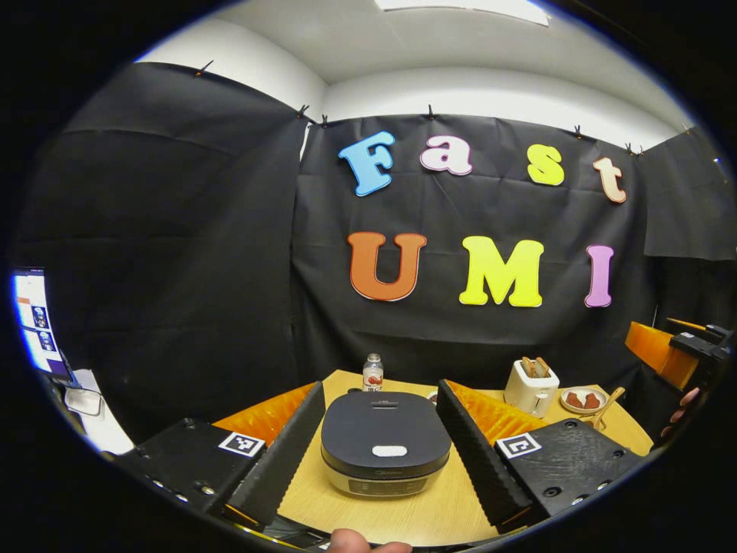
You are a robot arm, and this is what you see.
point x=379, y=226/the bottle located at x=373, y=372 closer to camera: the bottle located at x=373, y=372
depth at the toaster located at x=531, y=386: 48 cm
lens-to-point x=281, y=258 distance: 96 cm
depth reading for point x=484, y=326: 83 cm
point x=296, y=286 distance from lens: 100 cm
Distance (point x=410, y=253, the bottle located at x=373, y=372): 50 cm
